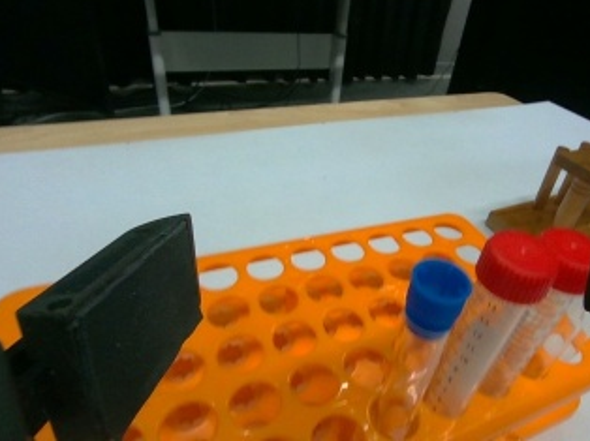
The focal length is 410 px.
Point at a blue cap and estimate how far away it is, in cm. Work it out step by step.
Position in the image: (440, 286)
Opposite edges: (415, 333), (450, 263)
Span in the image = sqrt((450 - 415)**2 + (333 - 263)**2) = 78 px
Actual span ~ 2.1 cm
Distance = focal length * actual span / span in the image = 410 * 2.1 / 78 = 11.0 cm
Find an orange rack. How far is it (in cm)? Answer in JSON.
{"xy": [279, 368], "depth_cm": 15.7}
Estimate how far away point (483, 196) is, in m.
0.383
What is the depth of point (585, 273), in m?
0.117
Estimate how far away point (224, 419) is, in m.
0.139
